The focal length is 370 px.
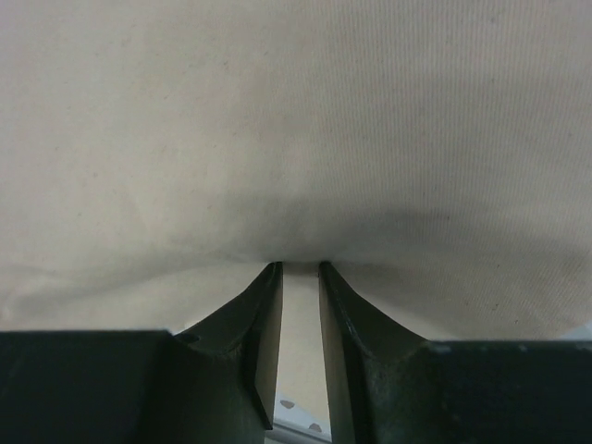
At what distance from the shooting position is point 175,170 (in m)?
0.160

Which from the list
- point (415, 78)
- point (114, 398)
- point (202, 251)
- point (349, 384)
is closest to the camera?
point (114, 398)

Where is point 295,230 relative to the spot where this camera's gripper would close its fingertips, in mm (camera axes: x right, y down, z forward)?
(-2, -17, 4)

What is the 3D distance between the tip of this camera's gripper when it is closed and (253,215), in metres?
0.031

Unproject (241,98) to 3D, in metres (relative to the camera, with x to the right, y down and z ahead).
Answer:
(-0.023, -0.049, 0.138)

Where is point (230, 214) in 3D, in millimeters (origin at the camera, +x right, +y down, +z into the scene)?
(-32, -6, 159)

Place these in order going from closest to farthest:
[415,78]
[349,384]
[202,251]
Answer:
1. [349,384]
2. [415,78]
3. [202,251]

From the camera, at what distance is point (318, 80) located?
0.415 ft

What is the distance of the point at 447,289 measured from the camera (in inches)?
6.02

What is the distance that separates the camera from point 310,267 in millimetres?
163

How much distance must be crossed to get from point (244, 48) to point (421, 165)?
7.4 cm

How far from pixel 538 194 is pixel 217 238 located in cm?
12.7

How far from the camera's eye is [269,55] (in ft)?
0.416

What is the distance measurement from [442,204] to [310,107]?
59mm

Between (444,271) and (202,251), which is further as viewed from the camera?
(202,251)

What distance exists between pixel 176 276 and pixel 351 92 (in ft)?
0.417

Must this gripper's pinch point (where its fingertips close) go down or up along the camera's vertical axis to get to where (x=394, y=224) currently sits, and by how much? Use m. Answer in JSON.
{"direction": "up", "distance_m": 0.019}

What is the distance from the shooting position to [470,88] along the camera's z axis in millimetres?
106

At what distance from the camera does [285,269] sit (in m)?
0.167

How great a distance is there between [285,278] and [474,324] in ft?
0.284

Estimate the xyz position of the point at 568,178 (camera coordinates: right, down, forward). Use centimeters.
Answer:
(8.2, -1.5, 11.2)

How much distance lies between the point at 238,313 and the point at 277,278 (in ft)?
0.135

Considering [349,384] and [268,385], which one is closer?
[349,384]

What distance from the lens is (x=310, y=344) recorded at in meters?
0.193

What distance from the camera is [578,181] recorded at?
0.111 meters

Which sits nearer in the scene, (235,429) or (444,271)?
(235,429)

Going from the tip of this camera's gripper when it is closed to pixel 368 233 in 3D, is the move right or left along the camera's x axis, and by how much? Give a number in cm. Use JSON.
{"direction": "right", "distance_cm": 2.7}
